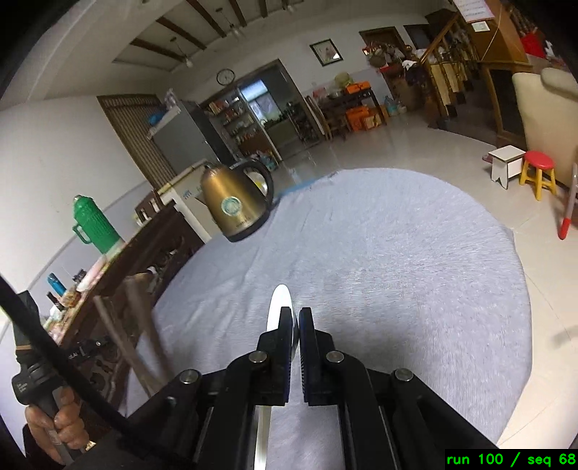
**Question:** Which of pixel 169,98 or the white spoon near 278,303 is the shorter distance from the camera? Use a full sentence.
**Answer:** Of pixel 169,98 and the white spoon near 278,303, the camera is closer to the white spoon near 278,303.

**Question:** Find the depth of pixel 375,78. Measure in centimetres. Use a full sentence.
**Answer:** Pixel 375,78 lies at roughly 313.3 cm from the camera.

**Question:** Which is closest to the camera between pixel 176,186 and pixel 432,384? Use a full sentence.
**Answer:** Comparing pixel 176,186 with pixel 432,384, the nearer to the camera is pixel 432,384.

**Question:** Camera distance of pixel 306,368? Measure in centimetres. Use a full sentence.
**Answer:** The distance from the camera to pixel 306,368 is 7.8 cm.

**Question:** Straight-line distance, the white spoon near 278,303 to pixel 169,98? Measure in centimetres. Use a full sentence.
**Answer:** The distance from the white spoon near 278,303 to pixel 169,98 is 317.9 cm.

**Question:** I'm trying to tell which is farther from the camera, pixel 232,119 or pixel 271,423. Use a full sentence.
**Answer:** Of pixel 232,119 and pixel 271,423, the one with the larger depth is pixel 232,119.

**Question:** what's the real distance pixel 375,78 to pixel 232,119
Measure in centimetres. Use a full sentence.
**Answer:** As the crow flies, pixel 375,78 to pixel 232,119 is 301.1 cm.

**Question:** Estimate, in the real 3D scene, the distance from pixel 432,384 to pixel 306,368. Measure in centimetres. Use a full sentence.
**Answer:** A straight line from pixel 432,384 to pixel 306,368 would be 16.6 cm long.

